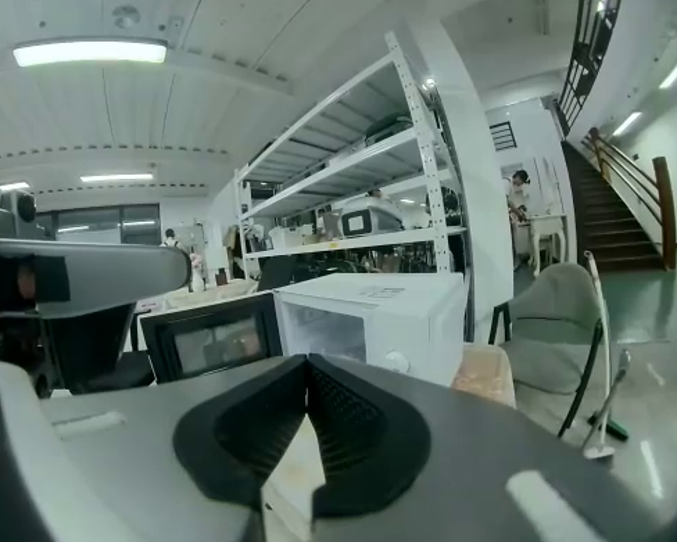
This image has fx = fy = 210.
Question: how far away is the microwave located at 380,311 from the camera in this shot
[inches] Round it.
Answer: about 12 in

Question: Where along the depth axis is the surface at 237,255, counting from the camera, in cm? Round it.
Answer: about 452 cm

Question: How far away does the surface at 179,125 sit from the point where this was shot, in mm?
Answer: about 1898 mm

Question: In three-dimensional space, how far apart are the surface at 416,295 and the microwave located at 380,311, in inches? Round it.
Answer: about 3 in

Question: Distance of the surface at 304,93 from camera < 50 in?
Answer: no

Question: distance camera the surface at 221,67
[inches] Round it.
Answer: about 46 in

